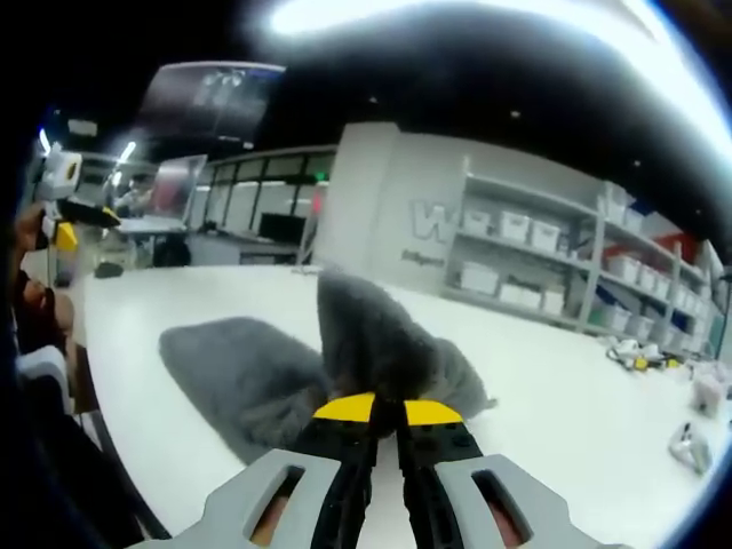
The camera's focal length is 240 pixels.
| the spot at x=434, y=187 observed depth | 9.0 ft |
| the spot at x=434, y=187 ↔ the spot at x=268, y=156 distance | 11.0 ft |
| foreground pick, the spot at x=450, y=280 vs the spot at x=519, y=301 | the spot at x=519, y=301 |
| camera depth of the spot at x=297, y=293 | 2.2 ft |
